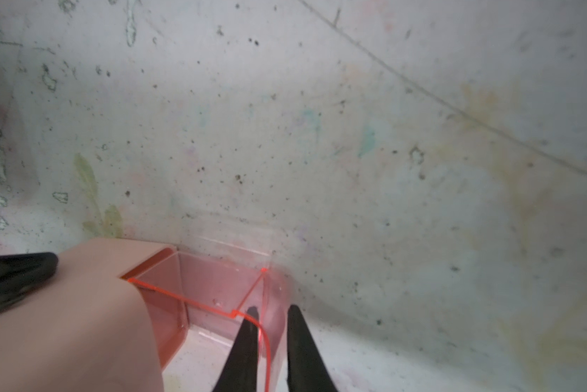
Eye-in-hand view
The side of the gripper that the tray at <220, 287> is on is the left.
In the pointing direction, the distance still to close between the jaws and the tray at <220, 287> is 2.2 centimeters.
